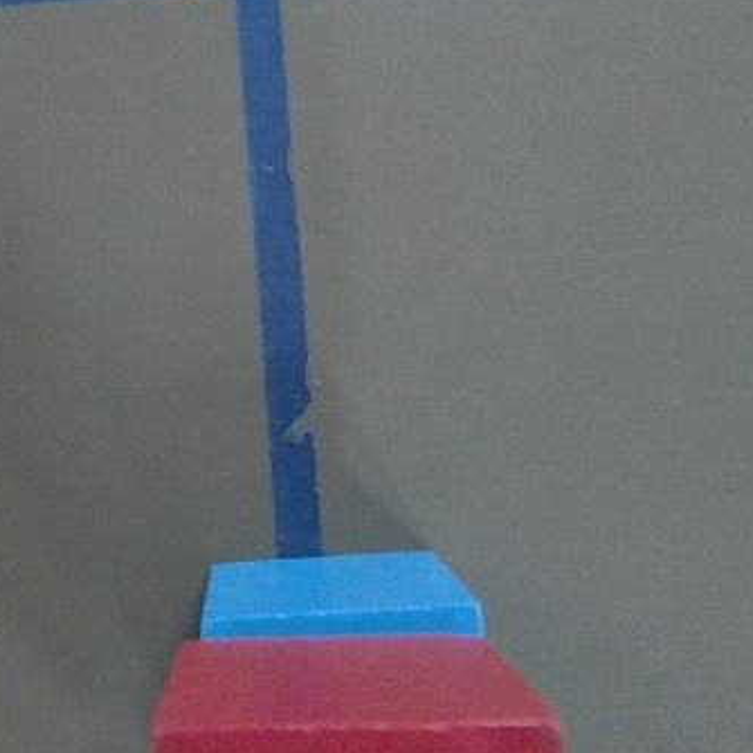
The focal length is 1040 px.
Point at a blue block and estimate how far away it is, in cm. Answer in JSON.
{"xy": [394, 590], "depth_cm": 19.2}
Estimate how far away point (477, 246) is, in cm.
22.9
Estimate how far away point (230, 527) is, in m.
0.23
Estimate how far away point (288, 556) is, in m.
0.23
